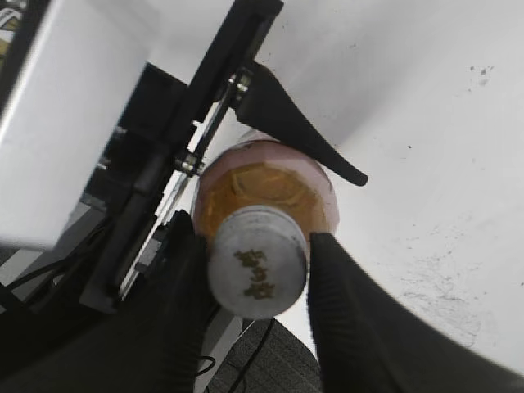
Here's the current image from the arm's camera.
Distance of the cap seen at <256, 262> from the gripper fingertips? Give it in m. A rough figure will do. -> About 0.01 metres straight-line.
